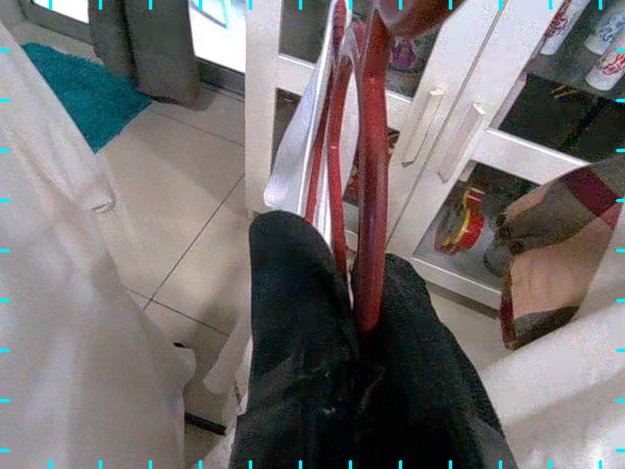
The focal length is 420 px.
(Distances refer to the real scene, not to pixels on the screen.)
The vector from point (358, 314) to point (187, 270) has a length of 96.8 centimetres.
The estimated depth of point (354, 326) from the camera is 6.9 centimetres.
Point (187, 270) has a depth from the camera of 98.7 centimetres.
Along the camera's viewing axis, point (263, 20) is 66.6 centimetres out.
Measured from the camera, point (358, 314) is 7.0 centimetres away.
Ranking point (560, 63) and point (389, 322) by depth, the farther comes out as point (560, 63).
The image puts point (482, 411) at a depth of 6.2 centimetres.
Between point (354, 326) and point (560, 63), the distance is 75.7 centimetres.
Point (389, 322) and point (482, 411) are 1.9 centimetres apart.
